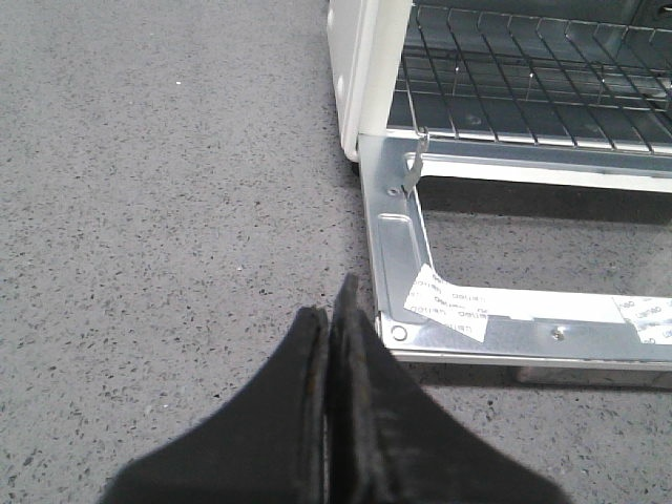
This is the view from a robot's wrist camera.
Camera-to-pixel (x=292, y=286) range?
About 28.5 centimeters.
Which lies at the greater depth: pixel (x=454, y=305) or pixel (x=523, y=244)?
Pixel (x=523, y=244).
distance camera pixel (x=343, y=384)
About 9.5 centimeters.
Pixel (x=607, y=278) — depth?
About 31.7 centimeters.
Is pixel (x=39, y=47) further back in the scene than pixel (x=310, y=273)? Return a boolean.
True
Pixel (x=292, y=286) is how far from pixel (x=39, y=47)?
About 35.0 centimeters.
